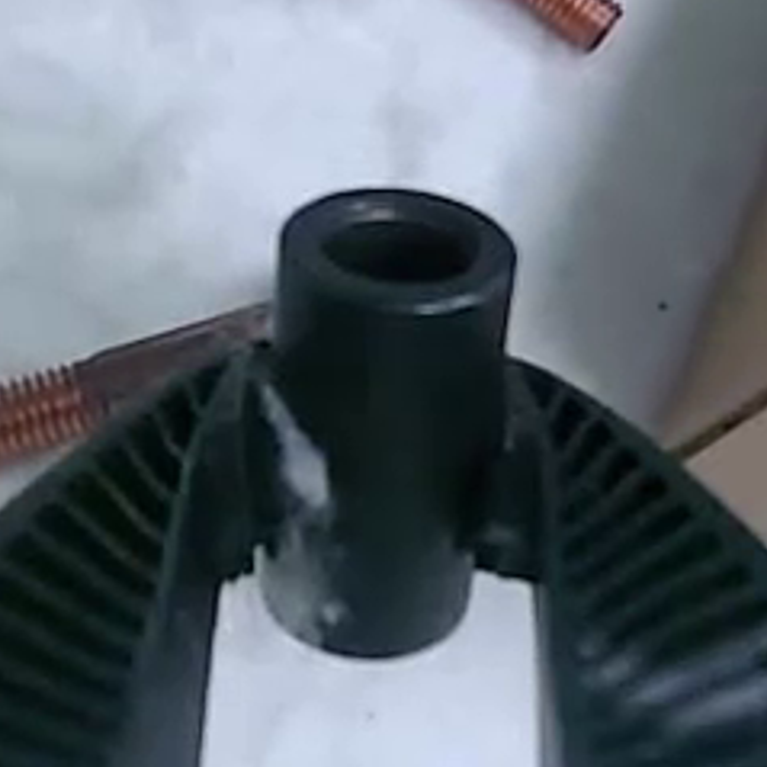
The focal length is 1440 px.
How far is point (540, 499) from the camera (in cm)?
11.5
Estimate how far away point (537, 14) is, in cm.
21.6
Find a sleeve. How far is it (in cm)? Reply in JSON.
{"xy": [393, 386], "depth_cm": 11.6}
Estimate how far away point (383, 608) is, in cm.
12.8
